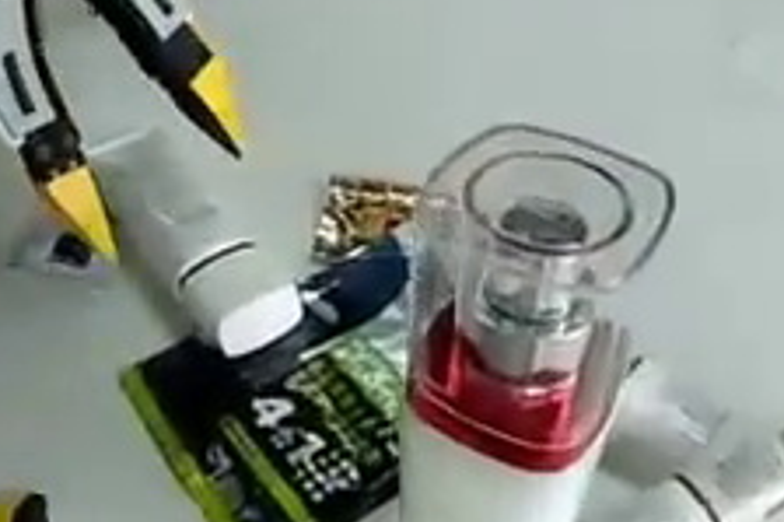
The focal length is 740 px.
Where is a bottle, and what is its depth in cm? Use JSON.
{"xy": [533, 222], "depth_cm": 11.9}
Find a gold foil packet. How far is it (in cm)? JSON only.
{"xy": [362, 211], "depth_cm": 36.9}
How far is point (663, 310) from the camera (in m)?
0.330
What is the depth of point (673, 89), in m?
0.516
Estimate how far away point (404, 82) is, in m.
0.493
